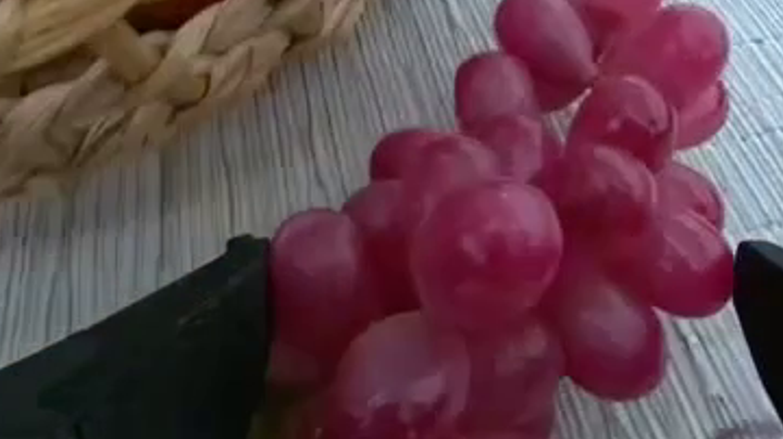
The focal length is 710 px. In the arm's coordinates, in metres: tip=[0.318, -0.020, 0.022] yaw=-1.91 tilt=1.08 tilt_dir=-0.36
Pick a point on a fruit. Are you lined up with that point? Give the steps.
Fruit: at (486, 242)
Where the gripper would land, going straight down: (518, 264)
Error right in the image: about -0.006 m
Error up in the image: about -0.009 m (measured parallel to the ground, though from here the point appears above the landing spot)
Image right, in the arm's axes = (cos(yaw), sin(yaw)) = (cos(-1.91), sin(-1.91)) = (-0.333, -0.943)
Image up, in the arm's axes = (-sin(yaw), cos(yaw)) = (0.943, -0.333)
Move = error right * image right + error up * image up = -0.006 * (-0.333, -0.943) + (-0.009) * (0.943, -0.333) = (-0.006, 0.009) m
New position = tip + move = (0.318, -0.020) + (-0.006, 0.009) = (0.312, -0.011) m
Distance to move = sqrt((-0.006)^2 + 0.009^2) = 0.011 m
Lined up (within 0.02 m)? 0.011 < 0.02, so yes
